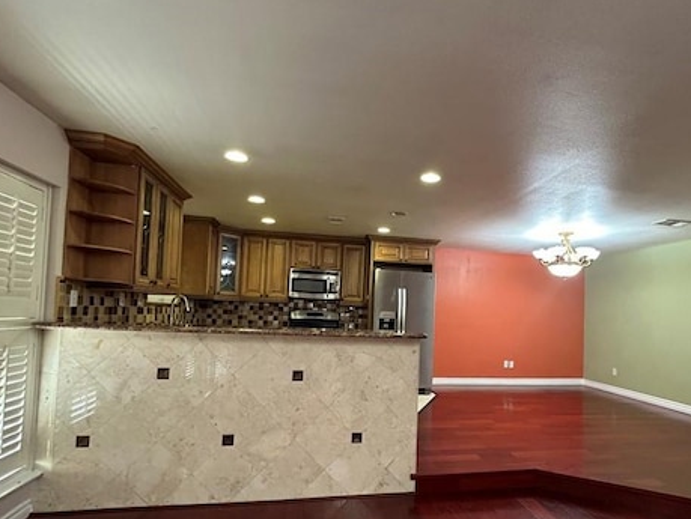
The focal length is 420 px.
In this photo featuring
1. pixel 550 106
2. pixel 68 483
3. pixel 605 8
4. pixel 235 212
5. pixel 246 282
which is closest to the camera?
pixel 605 8

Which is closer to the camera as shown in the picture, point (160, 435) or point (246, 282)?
point (160, 435)

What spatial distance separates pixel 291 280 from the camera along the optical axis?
5.84 m

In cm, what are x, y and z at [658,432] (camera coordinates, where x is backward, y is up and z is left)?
(-381, -176, -319)

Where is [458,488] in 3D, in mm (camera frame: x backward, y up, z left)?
(-2777, -1632, -808)

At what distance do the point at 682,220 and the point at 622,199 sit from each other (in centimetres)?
118

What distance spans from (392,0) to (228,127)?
141 cm

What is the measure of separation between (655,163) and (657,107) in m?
0.84

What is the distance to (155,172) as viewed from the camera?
343 centimetres

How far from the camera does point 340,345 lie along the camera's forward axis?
288 centimetres

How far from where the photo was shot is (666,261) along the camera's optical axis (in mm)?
5192

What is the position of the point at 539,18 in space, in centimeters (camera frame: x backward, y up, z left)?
(-149, 84, -69)

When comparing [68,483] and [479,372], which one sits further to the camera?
[479,372]

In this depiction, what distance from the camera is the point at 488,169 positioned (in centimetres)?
294

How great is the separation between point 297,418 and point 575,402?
4240 mm

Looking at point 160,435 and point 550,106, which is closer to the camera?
point 550,106

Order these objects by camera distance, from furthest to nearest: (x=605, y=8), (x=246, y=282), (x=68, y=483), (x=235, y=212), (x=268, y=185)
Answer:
1. (x=246, y=282)
2. (x=235, y=212)
3. (x=268, y=185)
4. (x=68, y=483)
5. (x=605, y=8)

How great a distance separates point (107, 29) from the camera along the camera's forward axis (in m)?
1.79

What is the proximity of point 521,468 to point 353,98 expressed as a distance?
2.76m

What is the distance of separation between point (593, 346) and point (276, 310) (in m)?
5.07

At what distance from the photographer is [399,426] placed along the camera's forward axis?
283cm

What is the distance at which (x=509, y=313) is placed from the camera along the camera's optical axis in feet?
21.4

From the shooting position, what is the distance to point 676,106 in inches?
76.9
